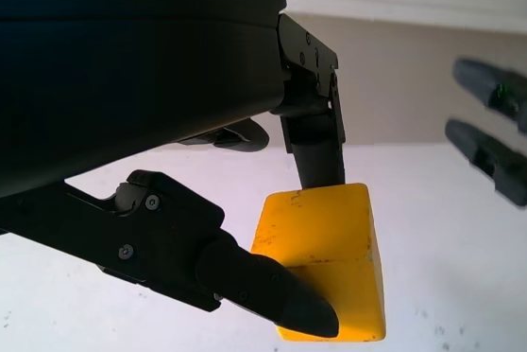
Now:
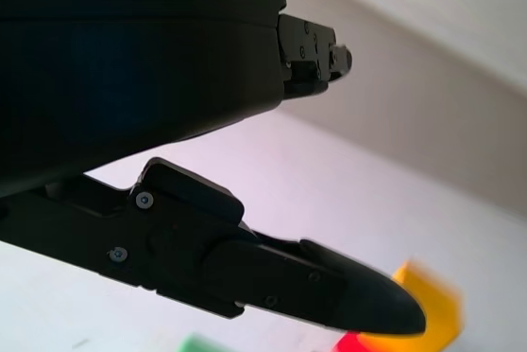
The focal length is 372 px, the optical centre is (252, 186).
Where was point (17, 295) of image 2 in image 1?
out of view
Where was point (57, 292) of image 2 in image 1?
out of view
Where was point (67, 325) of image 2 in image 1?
out of view
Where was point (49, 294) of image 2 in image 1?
out of view
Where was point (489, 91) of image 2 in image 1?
[358, 51]
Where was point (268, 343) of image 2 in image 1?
out of view
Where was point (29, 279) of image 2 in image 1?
out of view
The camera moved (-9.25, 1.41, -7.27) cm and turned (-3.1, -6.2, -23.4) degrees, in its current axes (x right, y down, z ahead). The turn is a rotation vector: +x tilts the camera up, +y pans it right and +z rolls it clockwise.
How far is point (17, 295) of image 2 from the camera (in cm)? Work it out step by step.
In image 1: out of view, so can't triangulate
Depth ≈ 24.0 cm
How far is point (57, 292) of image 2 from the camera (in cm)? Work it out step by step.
In image 1: out of view, so can't triangulate
Depth ≈ 25.2 cm
